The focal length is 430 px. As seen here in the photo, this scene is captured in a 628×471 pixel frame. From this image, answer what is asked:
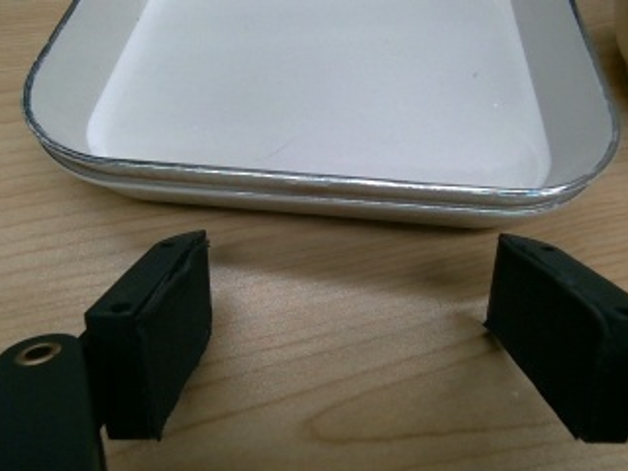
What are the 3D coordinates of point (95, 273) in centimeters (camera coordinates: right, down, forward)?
(-5.7, 1.0, 11.0)

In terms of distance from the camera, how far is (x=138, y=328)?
62 mm

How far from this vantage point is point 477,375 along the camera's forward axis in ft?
0.33

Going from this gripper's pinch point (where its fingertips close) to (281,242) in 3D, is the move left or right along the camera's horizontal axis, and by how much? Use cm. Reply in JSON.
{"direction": "left", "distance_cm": 1.7}

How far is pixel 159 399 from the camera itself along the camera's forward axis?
0.224ft

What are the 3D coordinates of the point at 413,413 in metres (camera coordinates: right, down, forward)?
(0.022, 0.040, 0.096)

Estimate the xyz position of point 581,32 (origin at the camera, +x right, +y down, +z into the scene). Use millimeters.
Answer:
(79, -60, 125)

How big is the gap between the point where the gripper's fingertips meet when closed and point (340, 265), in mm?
2

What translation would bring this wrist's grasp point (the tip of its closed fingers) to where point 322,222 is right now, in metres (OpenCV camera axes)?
(-0.006, -0.011, 0.006)

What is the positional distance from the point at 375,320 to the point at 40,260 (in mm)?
90

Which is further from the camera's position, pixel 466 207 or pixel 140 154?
pixel 140 154

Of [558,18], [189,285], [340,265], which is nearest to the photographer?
[189,285]

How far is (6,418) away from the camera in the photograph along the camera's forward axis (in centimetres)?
5.0

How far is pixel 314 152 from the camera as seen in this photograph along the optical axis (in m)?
0.13

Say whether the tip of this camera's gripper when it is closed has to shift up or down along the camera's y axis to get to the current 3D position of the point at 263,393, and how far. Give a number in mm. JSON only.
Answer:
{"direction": "down", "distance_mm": 29}

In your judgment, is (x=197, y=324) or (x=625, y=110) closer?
(x=197, y=324)

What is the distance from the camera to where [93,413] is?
51 mm

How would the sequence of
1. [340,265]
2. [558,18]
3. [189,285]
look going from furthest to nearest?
[558,18] → [340,265] → [189,285]

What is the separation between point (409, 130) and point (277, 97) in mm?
43

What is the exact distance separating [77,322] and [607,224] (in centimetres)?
14.7

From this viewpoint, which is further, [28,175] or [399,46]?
[399,46]

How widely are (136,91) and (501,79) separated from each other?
120 mm

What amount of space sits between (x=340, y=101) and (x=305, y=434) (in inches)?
3.82

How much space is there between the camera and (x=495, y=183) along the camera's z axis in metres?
0.12

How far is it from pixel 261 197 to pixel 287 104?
46mm

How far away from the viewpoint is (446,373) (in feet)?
0.33

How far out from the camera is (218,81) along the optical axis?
138 millimetres
